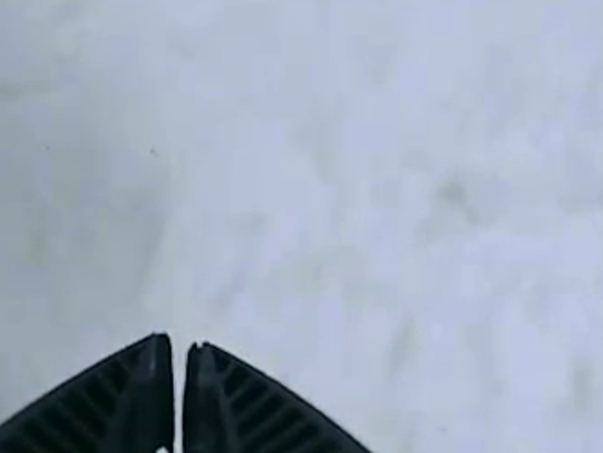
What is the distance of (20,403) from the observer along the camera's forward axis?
158 millimetres

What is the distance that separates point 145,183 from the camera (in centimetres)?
16.4

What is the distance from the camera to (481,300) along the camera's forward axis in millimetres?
172

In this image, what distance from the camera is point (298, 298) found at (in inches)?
6.56

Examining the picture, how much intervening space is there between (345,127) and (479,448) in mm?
71

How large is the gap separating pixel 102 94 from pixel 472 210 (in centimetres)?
8.0

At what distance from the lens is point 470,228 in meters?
0.17

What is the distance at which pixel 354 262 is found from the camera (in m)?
0.17

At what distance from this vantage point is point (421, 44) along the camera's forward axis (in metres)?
0.17

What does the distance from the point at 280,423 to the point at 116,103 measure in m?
0.08

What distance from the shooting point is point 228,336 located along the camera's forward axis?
0.16m

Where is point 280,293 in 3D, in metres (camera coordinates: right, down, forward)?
(-0.004, 0.014, 0.166)

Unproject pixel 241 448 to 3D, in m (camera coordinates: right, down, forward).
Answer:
(-0.008, 0.029, 0.104)

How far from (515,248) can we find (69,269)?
9.1cm

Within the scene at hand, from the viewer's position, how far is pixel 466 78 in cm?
17.4

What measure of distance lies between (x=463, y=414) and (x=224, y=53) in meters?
0.09

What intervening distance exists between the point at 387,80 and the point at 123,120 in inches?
2.17

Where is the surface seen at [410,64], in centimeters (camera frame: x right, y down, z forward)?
(2.2, -3.4, 17.3)
